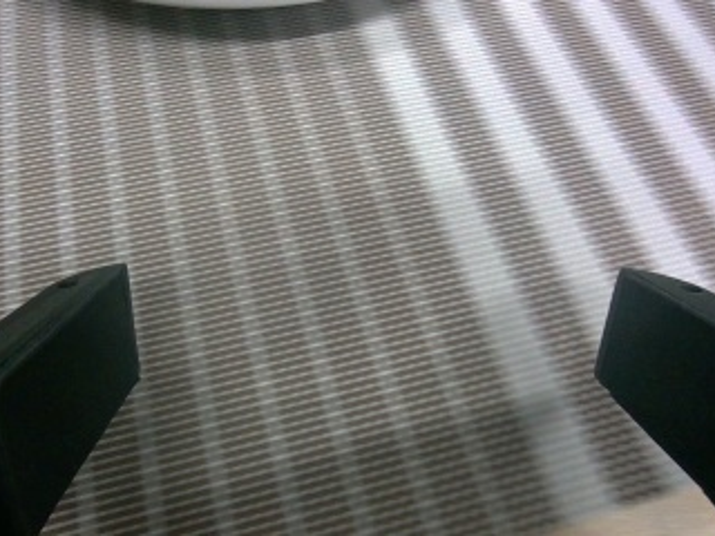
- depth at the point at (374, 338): 10.9 cm
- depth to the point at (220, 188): 12.0 cm
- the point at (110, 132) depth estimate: 12.5 cm
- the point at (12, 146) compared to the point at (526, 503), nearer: The point at (526, 503)
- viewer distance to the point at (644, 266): 12.1 cm
